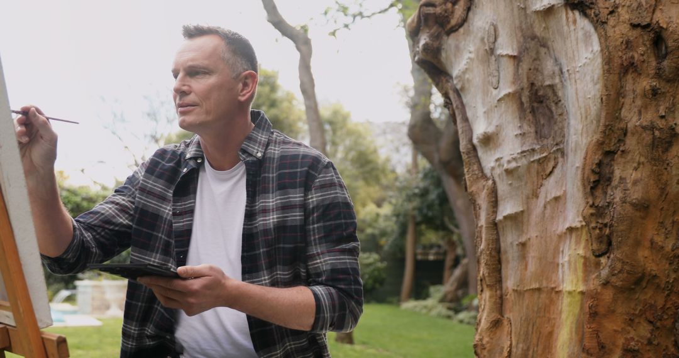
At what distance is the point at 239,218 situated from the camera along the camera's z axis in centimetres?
209

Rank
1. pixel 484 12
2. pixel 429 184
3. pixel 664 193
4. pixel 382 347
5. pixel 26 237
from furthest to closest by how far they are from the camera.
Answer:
1. pixel 429 184
2. pixel 382 347
3. pixel 484 12
4. pixel 664 193
5. pixel 26 237

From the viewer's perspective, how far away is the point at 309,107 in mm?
7836

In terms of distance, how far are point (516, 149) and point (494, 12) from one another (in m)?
0.42

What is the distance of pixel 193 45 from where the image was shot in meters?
2.15

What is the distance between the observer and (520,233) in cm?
188

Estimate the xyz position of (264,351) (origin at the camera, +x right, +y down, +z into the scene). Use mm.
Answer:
(-225, 520, 1936)

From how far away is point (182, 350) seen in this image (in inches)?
80.8

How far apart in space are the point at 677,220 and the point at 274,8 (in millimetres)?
5988

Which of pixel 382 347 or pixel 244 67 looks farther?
pixel 382 347

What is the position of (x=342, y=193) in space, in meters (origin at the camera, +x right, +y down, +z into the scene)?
(0.01, 0.05, 2.04)

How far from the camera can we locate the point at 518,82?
1886 mm

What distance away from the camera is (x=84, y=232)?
206cm

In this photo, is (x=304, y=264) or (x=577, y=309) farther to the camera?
(x=304, y=264)

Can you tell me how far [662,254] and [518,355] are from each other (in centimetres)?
51

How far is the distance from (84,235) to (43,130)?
0.39 m

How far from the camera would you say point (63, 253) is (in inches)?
78.3

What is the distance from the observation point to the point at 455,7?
2.04 m

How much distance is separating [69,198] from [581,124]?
1030 centimetres

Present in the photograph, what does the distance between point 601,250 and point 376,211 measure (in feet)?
62.8

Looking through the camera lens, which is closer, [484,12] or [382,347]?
[484,12]

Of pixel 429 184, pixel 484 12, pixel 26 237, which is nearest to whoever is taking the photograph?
pixel 26 237

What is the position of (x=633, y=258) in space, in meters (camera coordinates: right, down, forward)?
(0.72, 0.20, 1.58)
